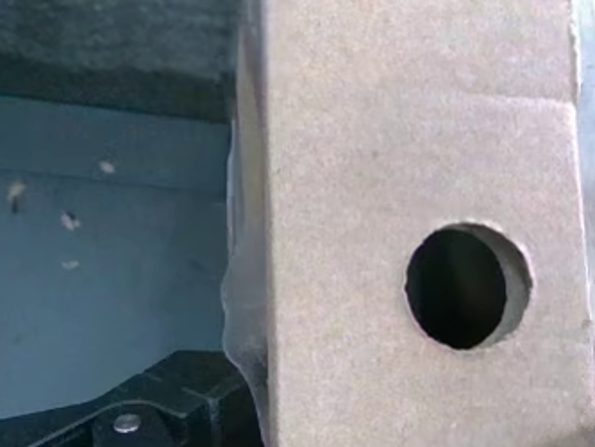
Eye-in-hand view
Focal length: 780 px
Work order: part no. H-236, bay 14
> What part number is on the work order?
H-236
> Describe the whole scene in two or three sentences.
Plain brown cardboard takes up the right side of the view, with a dark round cutout in it. To the left is a blue-grey surface with a few small pale bits on it, and a darker grey textured area above. A black part with a metal screw or rivet head pokes in at the bottom left.
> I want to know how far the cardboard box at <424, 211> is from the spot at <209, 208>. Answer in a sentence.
The cardboard box at <424, 211> and the spot at <209, 208> are 0.352 m apart.
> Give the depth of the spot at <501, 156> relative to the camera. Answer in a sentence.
The camera is separated from the spot at <501, 156> by 0.119 m.
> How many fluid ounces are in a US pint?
There are 16 US fluid ounces in a US pint.
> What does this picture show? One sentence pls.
A close view of a plain brown cardboard surface with a round hole in it, next to a blue-grey surface with a few pale specks and a black mechanical part at the bottom.
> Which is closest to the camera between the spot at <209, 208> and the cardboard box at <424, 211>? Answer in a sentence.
In this photo, of the spot at <209, 208> and the cardboard box at <424, 211>, the one closer to the camera is the cardboard box at <424, 211>.
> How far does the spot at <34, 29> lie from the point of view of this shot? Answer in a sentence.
Seen from the camera, the spot at <34, 29> lies at a depth of 0.364 m.
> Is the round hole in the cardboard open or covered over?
Open
